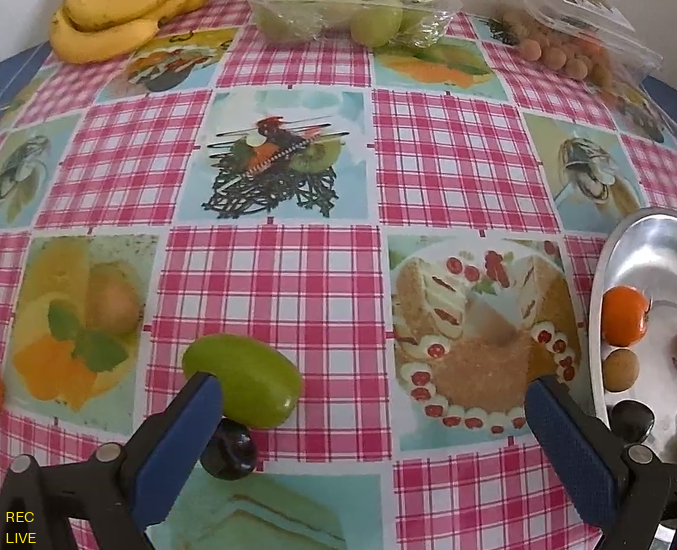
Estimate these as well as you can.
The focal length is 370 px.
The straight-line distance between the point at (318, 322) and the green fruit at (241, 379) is 2.1 inches.
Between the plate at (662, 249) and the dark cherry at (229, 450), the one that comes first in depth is the dark cherry.
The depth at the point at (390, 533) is 5.4 inches.
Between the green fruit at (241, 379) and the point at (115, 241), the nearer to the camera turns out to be the green fruit at (241, 379).
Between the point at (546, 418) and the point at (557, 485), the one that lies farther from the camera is the point at (557, 485).
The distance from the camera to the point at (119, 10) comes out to 9.5 inches.
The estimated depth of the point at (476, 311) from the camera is 7.2 inches.
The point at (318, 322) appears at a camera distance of 7.0 inches.
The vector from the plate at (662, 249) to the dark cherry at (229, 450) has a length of 12.1 inches.
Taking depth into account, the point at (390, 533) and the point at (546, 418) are 3.9 inches apart.
